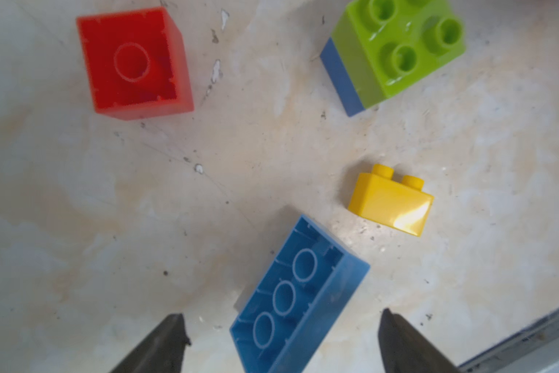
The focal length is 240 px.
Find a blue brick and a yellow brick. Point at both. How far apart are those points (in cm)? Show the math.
Blue brick: pixel (299, 299), depth: about 9.9 cm
Yellow brick: pixel (391, 201), depth: about 10.6 cm
Gap in the image plane: about 5.4 cm
Depth gap = 10.6 - 9.9 = 0.7 cm
Straight-line distance = sqrt(gap in the image plane^2 + depth gap^2) = sqrt(5.4^2 + 0.7^2) = 5.4 cm
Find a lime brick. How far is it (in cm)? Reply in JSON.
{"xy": [403, 30], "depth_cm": 7.7}
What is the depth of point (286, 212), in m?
0.12
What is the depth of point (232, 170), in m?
0.12
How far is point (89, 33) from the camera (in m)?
0.09
